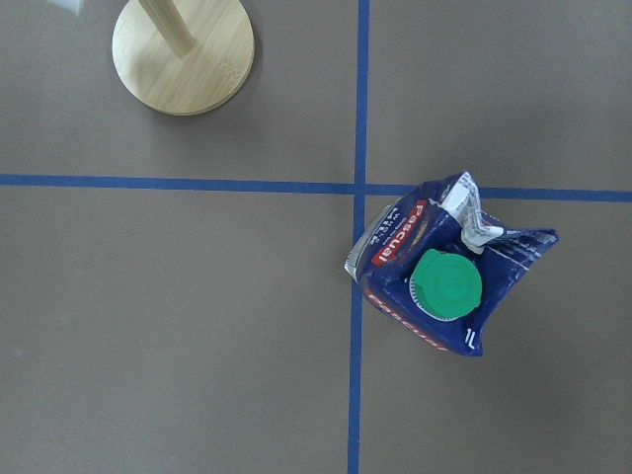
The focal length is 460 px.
Prompt: Give the pixel coordinates of a round green cap.
Response: column 434, row 286

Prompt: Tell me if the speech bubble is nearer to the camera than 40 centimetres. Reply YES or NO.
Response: I don't see a speech bubble.

Prompt: depth from camera for point column 307, row 169
Reply in plain English.
Response: The depth is 41.5 centimetres.

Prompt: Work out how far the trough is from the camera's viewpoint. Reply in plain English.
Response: No trough in view, so I can't say.

